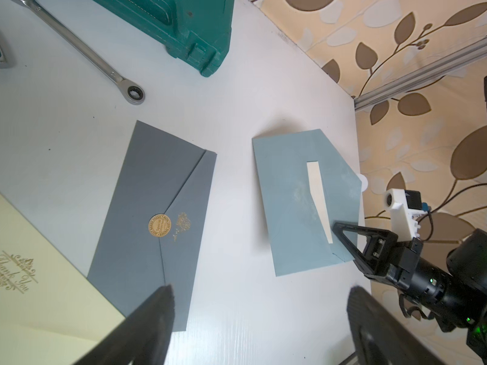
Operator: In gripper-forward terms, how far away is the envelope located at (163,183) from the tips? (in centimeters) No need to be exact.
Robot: 17 cm
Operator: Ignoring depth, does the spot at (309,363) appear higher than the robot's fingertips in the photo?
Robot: no
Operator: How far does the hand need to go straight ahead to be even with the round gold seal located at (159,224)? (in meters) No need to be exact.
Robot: 0.14 m
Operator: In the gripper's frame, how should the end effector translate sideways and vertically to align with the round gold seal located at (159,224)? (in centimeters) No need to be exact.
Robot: 12 cm to the left, then 7 cm down
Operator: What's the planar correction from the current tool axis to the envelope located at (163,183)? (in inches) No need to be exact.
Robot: 5 in to the left, then 1 in down
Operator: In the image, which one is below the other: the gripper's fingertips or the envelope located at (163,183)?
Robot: the gripper's fingertips
